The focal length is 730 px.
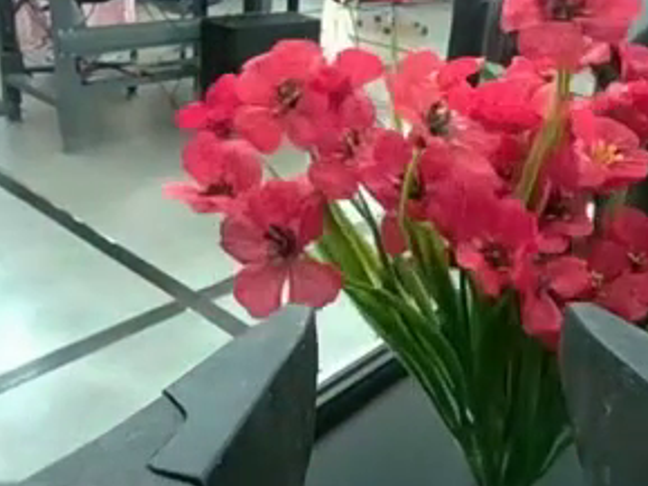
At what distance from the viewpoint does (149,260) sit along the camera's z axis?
2.559m

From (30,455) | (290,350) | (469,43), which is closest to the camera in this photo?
(290,350)

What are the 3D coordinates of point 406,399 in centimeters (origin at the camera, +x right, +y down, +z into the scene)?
(7.1, 13.2, 61.3)

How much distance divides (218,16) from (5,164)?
1.295 meters

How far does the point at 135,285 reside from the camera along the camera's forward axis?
2.413 metres

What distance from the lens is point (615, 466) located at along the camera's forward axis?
8.6cm

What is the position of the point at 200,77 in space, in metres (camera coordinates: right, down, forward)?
(-0.649, -0.885, 3.898)

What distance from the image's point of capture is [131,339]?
84.57 inches

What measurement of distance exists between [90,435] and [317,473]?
4.577ft

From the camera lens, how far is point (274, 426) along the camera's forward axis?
79 mm

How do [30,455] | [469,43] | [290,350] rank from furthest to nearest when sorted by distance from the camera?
1. [469,43]
2. [30,455]
3. [290,350]

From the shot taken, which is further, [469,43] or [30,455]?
[469,43]

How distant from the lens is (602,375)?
0.288 ft

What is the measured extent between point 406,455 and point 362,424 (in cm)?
4.8

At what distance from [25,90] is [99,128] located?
414mm

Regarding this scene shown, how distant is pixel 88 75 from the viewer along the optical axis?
3.650 m

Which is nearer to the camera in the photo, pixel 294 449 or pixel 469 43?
pixel 294 449

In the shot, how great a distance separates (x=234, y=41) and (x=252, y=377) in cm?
372.6

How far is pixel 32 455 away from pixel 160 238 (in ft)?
3.630

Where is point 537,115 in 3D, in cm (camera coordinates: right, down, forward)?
(7.1, -4.2, 23.5)

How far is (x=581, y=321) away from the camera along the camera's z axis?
3.83 inches

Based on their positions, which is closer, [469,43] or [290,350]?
[290,350]

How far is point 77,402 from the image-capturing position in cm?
188.8
